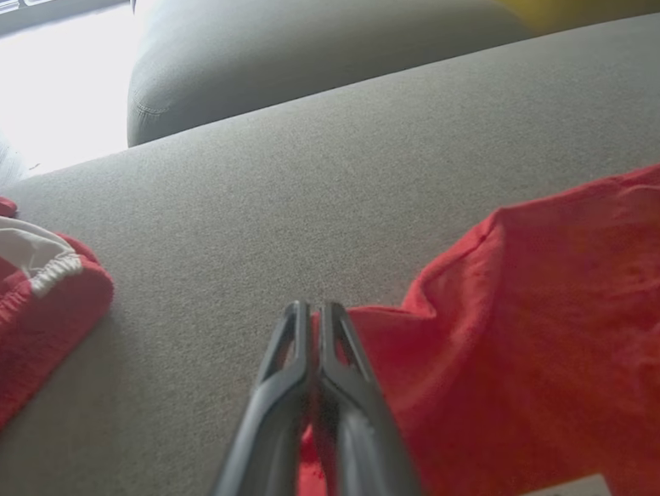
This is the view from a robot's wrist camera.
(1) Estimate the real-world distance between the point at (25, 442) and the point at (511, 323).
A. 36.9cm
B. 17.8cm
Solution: B
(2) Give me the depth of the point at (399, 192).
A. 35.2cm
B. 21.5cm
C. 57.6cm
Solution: B
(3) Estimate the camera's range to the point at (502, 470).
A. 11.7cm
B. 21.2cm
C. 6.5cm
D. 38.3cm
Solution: A
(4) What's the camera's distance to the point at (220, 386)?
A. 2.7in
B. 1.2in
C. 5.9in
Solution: C
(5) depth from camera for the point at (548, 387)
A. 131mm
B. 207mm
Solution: A
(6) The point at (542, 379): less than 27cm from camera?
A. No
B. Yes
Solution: B
